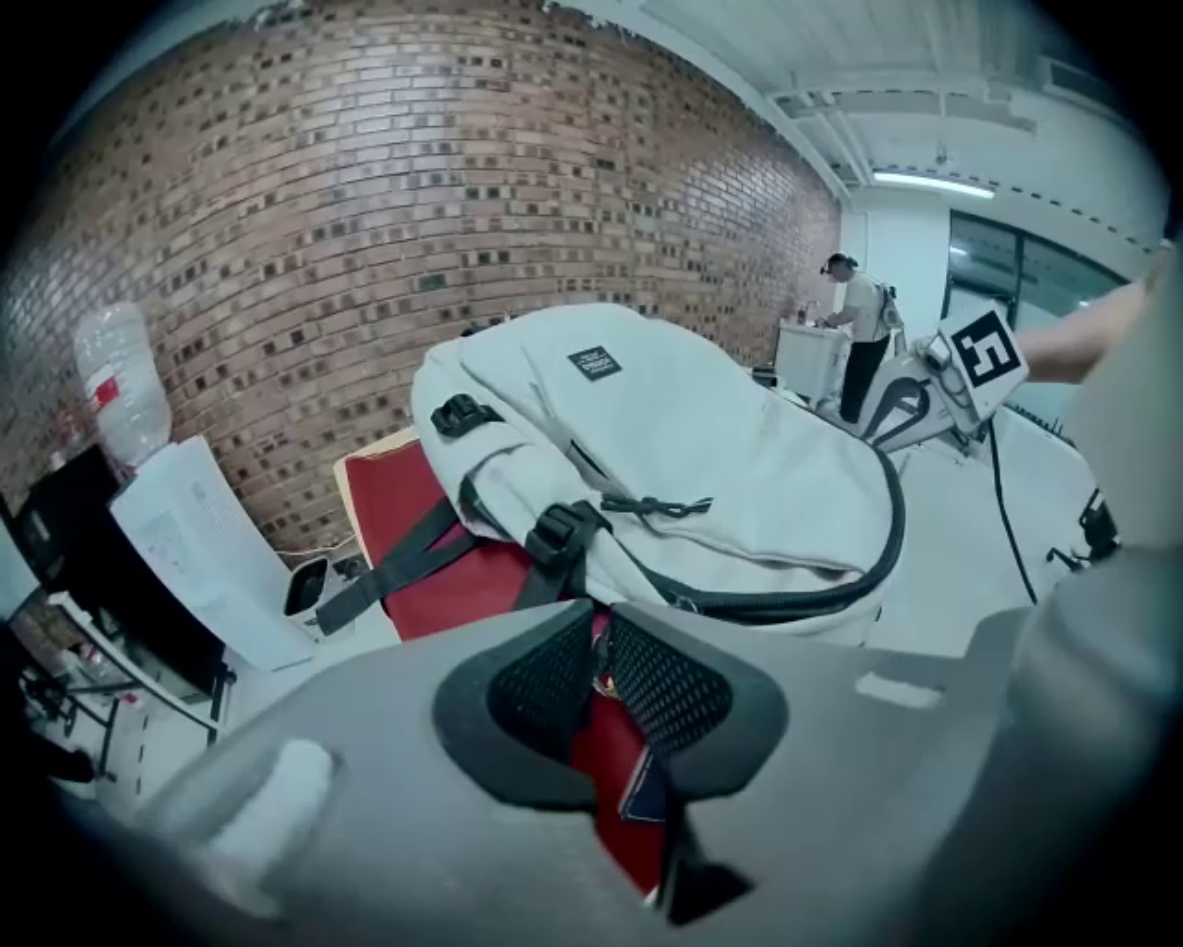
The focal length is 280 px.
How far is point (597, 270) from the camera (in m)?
1.05
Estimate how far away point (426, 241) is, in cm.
67.7
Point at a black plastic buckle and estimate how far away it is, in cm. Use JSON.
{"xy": [561, 533], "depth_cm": 14.8}
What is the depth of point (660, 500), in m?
0.19
